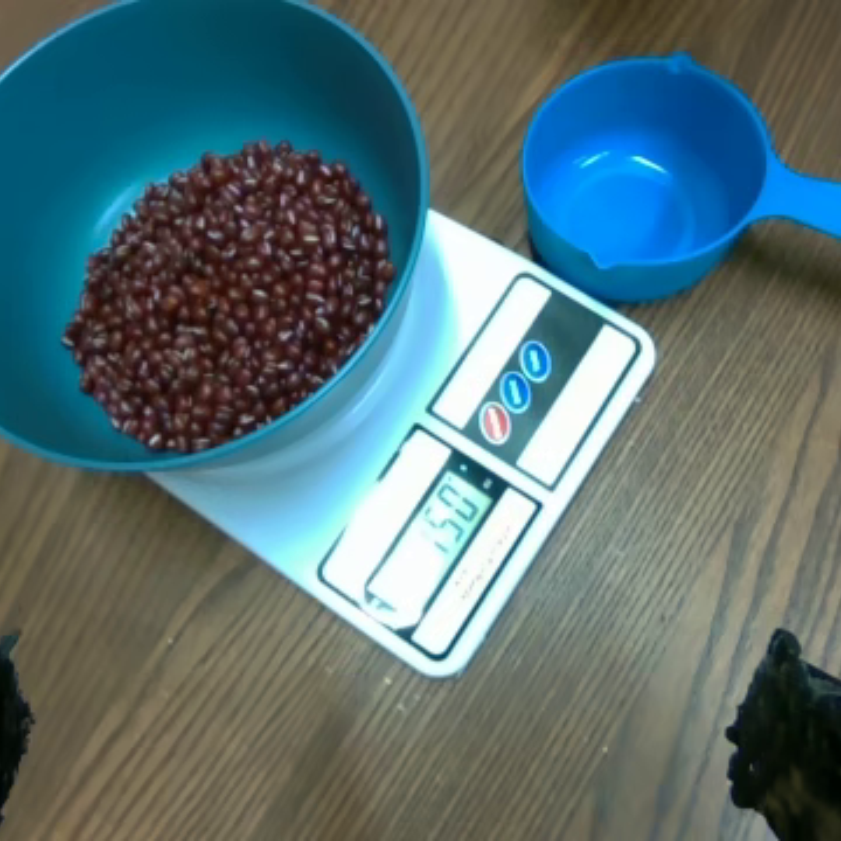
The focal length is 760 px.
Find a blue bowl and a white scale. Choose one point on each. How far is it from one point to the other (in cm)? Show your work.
Blue bowl: at (171, 80), depth ≈ 28.2 cm
White scale: at (400, 512), depth ≈ 27.8 cm
Difference in the image plane ≈ 18.2 cm
Depth difference = 28.2 - 27.8 = 0.4 cm
Distance = √(difference in the image plane² + depth difference²) = √(18.2² + 0.4²) = 18.2 cm
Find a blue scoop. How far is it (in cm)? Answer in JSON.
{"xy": [655, 171], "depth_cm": 31.4}
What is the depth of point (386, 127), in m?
0.248
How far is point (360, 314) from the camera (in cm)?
26.7
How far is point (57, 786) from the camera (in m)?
0.287
